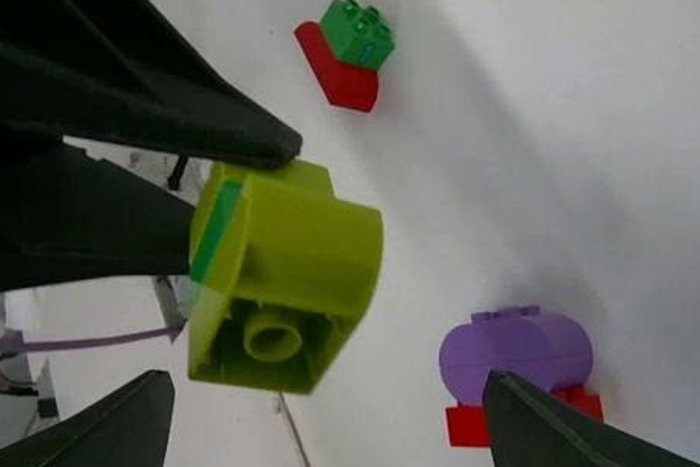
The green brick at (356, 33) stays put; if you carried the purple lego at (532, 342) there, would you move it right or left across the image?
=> left
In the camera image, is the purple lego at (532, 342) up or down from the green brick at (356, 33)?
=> down
